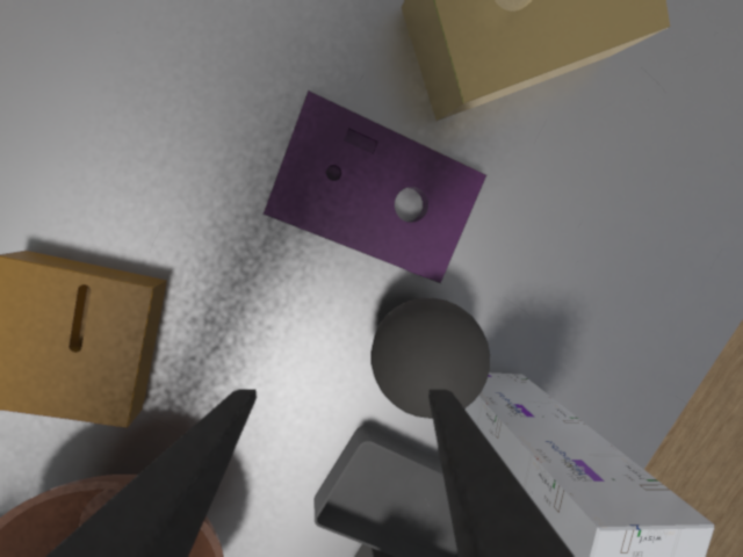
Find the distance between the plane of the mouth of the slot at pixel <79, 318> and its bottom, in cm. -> 1 cm
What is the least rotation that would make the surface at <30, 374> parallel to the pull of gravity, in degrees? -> 90°
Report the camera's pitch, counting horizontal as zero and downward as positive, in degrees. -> 76°
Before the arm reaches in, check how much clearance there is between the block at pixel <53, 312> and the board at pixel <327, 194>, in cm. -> 7 cm
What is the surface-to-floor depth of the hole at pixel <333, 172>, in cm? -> 1 cm
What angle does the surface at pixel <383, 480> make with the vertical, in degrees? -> 90°
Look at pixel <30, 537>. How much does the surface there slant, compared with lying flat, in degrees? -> 55°
